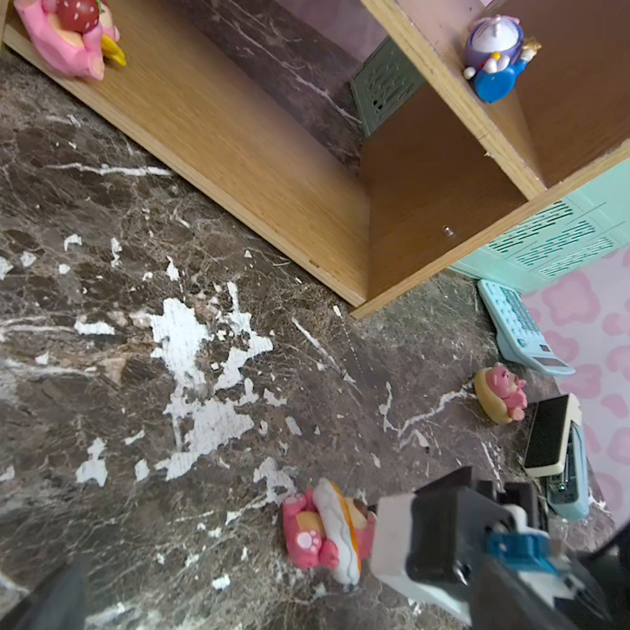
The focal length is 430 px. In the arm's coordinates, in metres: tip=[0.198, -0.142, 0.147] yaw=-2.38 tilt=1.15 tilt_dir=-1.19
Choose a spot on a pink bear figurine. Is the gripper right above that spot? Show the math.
Pink bear figurine: pixel (498, 390)
Spot straight below the gripper: (75, 601)
Gap right in the image ≈ 0.387 m
Gap up in the image ≈ 0.192 m
Image right, in the arm's axes = (cos(yaw), sin(yaw)) = (cos(-2.38), sin(-2.38)) = (-0.724, -0.690)
Image up, in the arm's axes = (-sin(yaw), cos(yaw)) = (0.690, -0.724)
Move = gap right * image right + gap up * image up = 0.387 * (-0.724, -0.690) + 0.192 * (0.690, -0.724) = (-0.148, -0.406) m
New position = tip + move = (0.198, -0.142) + (-0.148, -0.406) = (0.050, -0.548) m
Distance to move = sqrt((-0.148)^2 + (-0.406)^2) = 0.432 m
Lined up (within 0.02 m)? 0.432 >= 0.02, so no
